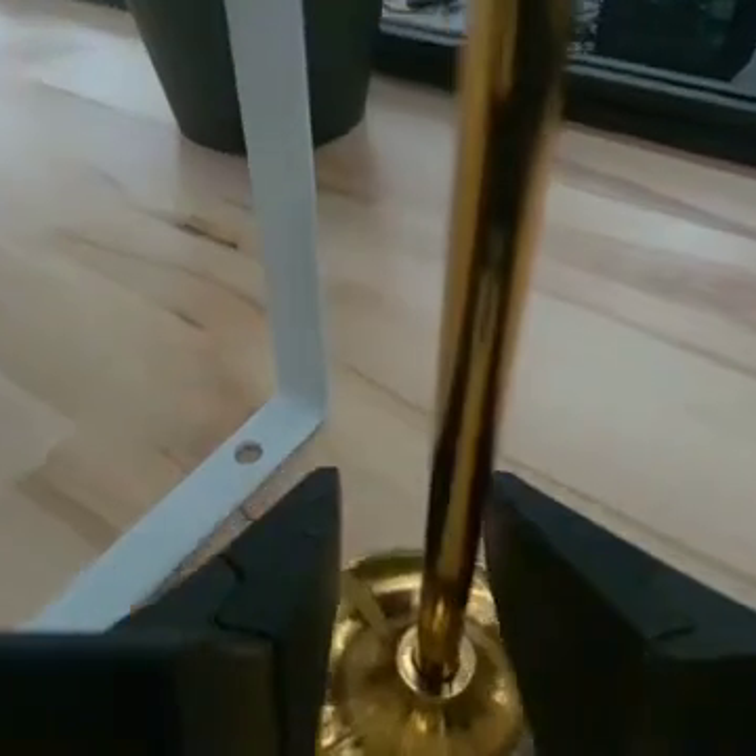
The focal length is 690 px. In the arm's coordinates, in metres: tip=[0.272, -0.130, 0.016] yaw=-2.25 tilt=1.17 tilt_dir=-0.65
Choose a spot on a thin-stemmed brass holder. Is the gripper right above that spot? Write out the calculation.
Thin-stemmed brass holder: at (421, 696)
Spot straight below the gripper: (415, 590)
Error right in the image: about -0.001 m
Error up in the image: about -0.020 m
Image right, in the arm's axes = (cos(yaw), sin(yaw)) = (cos(-2.25), sin(-2.25)) = (-0.628, -0.778)
Image up, in the arm's axes = (-sin(yaw), cos(yaw)) = (0.778, -0.628)
Move = error right * image right + error up * image up = -0.001 * (-0.628, -0.778) + (-0.020) * (0.778, -0.628) = (-0.015, 0.013) m
Target = tip + move = (0.272, -0.130) + (-0.015, 0.013) = (0.257, -0.117) m
Length of the move = sqrt((-0.015)^2 + 0.013^2) = 0.01985 m
Lined up (within 0.02 m)? 0.01985 < 0.02, so yes
